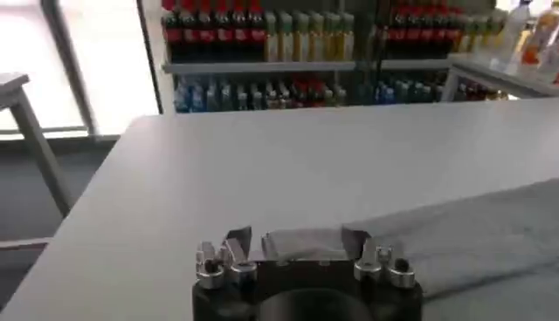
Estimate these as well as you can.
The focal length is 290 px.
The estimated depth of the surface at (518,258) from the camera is 30.6 centimeters.
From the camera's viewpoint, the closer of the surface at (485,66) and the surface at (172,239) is the surface at (172,239).
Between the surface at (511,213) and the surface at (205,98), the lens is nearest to the surface at (511,213).
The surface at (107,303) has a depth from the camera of 25.8 centimeters.
